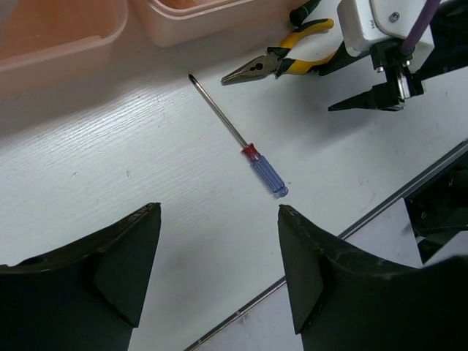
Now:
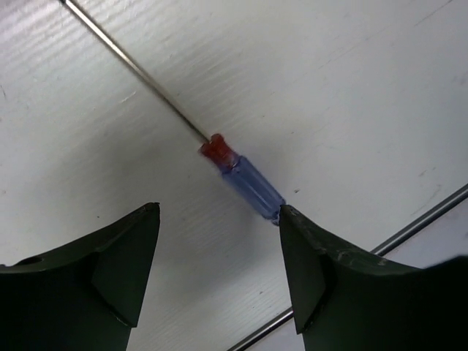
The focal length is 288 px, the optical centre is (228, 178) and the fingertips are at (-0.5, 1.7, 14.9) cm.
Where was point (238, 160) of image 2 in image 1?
[260, 157]
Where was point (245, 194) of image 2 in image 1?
[262, 177]
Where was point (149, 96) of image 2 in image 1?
[222, 123]
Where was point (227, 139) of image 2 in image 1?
[255, 146]
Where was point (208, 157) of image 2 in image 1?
[245, 153]
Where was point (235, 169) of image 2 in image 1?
[258, 161]
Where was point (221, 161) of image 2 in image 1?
[251, 156]
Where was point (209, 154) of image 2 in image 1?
[245, 151]
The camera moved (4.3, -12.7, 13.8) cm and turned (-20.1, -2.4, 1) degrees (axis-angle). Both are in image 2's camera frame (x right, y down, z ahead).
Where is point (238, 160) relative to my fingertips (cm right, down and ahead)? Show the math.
In image 1: (260, 157)
Lens distortion: small
Corrected for the turn = (260, 157) rotated by (20.1, 2.4, -1) degrees = (275, 47)
Parallax in y = 47 - 160 = -113 px
Pixels from centre = 47 - 178 = -131 px
Depth = (focal length * move down - pixels from centre * move ahead) / parallax = (288 * (-12.7) - (-131) * 13.8) / (-113) = (-3657.6 - (-1807.8)) / (-113) = -1849.8 / (-113) = 16.4 cm
Right of the camera = (x - centre x) * depth / focal length = (238 - 228) * 16.4 / 288 = 0.6 cm
Down from the camera = (y - centre y) * depth / focal length = (160 - 178) * 16.4 / 288 = -1.0 cm
From the fingertips = (right, down, depth) - fingertips = (0.6, -1.0, 16.4) - (-0.5, 1.7, 14.9) = (1.1, -2.7, 1.5) cm
Between the fingers? no
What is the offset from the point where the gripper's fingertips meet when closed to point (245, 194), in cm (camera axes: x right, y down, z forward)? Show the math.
In image 1: (262, 177)
Lens distortion: small
Corrected for the turn = (262, 177) rotated by (20.1, 2.4, -1) degrees = (276, 70)
Parallax in y = 70 - 194 = -124 px
Pixels from centre = 70 - 178 = -108 px
Depth = (focal length * move down - pixels from centre * move ahead) / parallax = (288 * (-12.7) - (-108) * 13.8) / (-124) = (-3657.6 - (-1490.4)) / (-124) = -2167.2 / (-124) = 17.5 cm
Right of the camera = (x - centre x) * depth / focal length = (245 - 228) * 17.5 / 288 = 1.0 cm
Down from the camera = (y - centre y) * depth / focal length = (194 - 178) * 17.5 / 288 = 1.0 cm
From the fingertips = (right, down, depth) - fingertips = (1.0, 1.0, 17.5) - (-0.5, 1.7, 14.9) = (1.5, -0.7, 2.6) cm
Between the fingers? no
